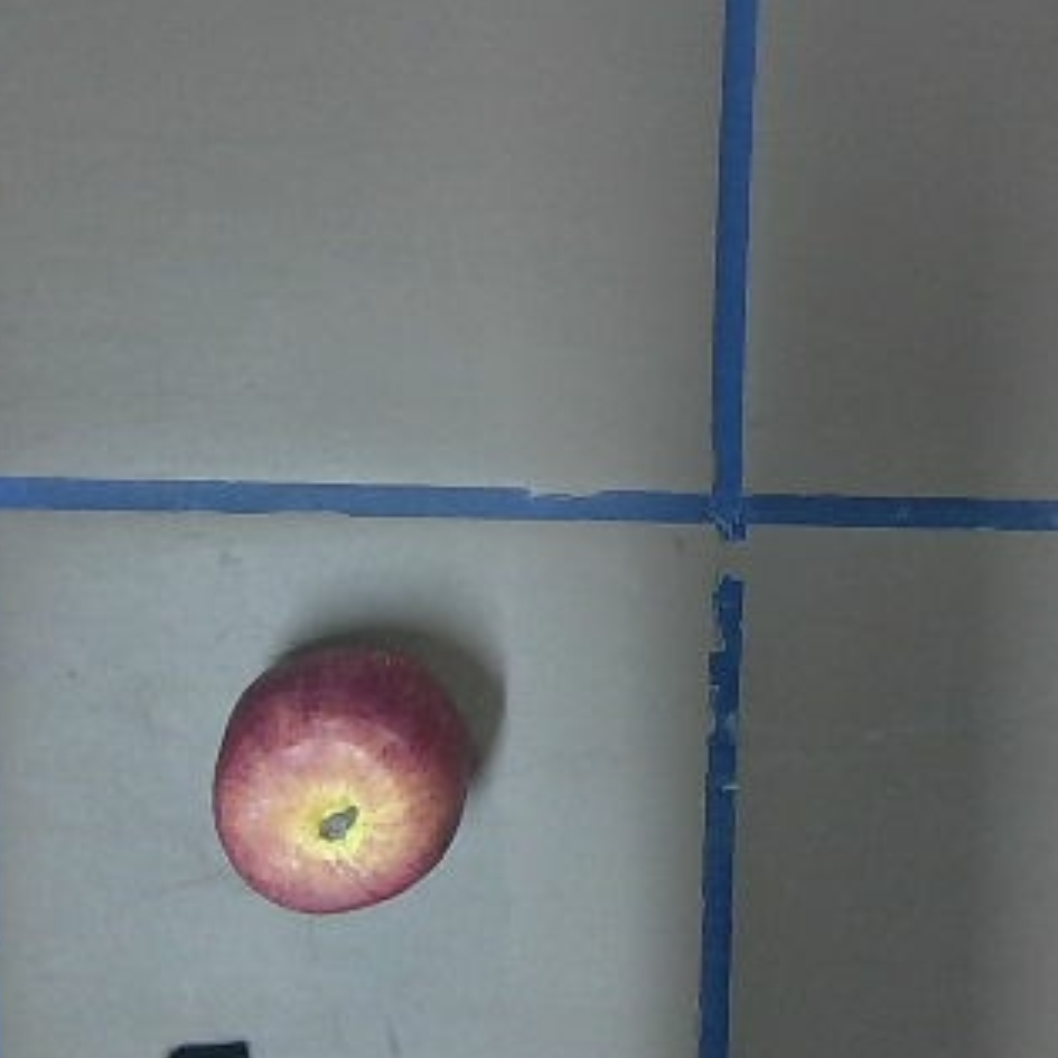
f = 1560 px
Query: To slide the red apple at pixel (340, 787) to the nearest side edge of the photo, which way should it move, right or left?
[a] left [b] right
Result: [a]
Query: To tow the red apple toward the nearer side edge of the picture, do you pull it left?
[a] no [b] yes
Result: [b]
